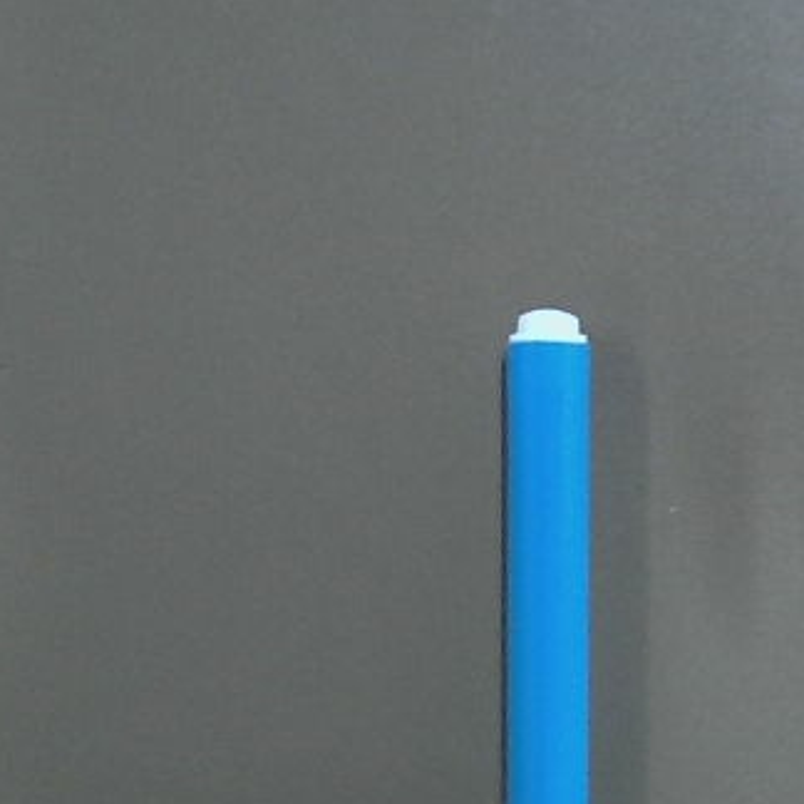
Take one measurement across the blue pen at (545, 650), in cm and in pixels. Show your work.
Actual span: about 1.5 cm
Endpoints: (507, 650), (586, 650)
Span in the image = 586 - 507 = 79 px
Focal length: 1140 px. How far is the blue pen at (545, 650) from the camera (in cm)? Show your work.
Distance from the camera = focal length * actual span / span in the image = 1140 * 1.5 / 79 = 21.6 cm
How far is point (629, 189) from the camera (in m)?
0.231
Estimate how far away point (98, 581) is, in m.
0.231
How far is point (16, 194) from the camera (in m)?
0.234
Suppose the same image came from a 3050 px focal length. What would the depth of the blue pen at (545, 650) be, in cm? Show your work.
Distance from the camera = focal length * actual span / span in the image = 3050 * 1.5 / 79 = 57.9 cm
